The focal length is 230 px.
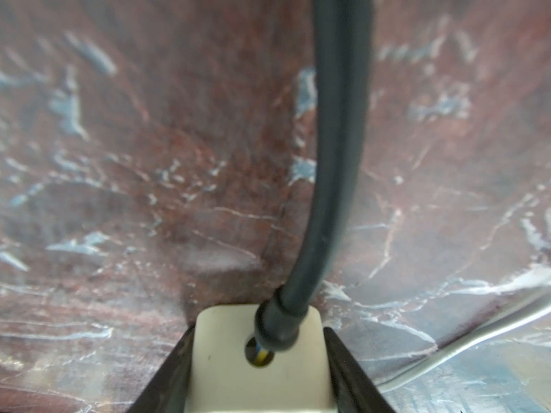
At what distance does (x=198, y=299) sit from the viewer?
79mm

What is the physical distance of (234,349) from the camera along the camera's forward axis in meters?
0.076

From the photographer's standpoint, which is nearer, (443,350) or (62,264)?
(62,264)

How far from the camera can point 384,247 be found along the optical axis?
0.070 metres

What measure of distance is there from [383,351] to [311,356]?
0.229ft

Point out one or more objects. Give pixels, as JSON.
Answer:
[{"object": "dark cord", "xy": [331, 179]}]

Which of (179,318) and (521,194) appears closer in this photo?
(521,194)

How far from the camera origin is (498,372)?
16.9 cm

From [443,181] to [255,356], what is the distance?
7.1cm

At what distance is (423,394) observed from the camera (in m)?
0.195

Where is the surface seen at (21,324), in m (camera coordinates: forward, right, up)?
(0.078, -0.093, -0.041)

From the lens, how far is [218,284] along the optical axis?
0.074m

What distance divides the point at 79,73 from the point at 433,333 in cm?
15.3

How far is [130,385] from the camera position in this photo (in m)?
0.128

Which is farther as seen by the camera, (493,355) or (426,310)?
(493,355)

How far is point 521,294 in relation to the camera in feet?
0.320

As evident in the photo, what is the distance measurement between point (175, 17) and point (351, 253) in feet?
0.215

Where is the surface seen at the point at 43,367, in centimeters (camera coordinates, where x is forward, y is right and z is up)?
(10.2, -11.1, -7.2)
